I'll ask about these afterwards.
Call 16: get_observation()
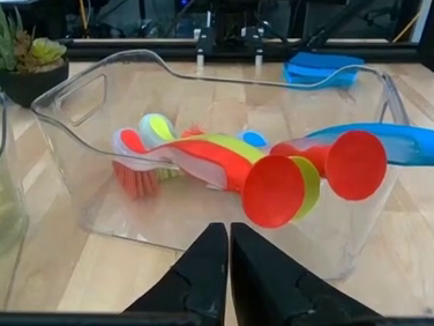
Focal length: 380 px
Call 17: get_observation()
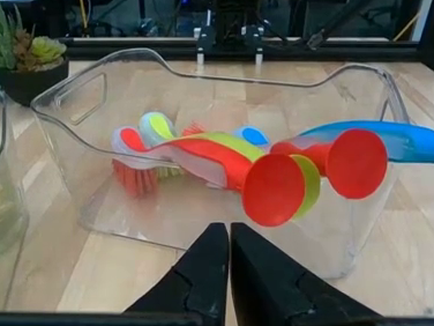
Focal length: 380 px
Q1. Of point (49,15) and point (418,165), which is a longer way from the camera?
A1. point (49,15)

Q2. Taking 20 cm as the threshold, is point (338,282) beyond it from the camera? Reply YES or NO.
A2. YES

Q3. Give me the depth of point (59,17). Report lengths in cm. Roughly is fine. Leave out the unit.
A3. 215

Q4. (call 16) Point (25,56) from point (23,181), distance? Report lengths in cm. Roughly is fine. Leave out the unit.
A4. 21

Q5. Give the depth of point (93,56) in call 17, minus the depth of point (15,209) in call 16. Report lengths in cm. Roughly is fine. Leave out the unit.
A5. 43

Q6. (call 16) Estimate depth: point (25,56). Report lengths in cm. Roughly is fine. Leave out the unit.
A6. 48

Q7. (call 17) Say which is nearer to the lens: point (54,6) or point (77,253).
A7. point (77,253)

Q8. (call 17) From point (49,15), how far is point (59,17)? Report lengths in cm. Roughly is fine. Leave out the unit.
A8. 14

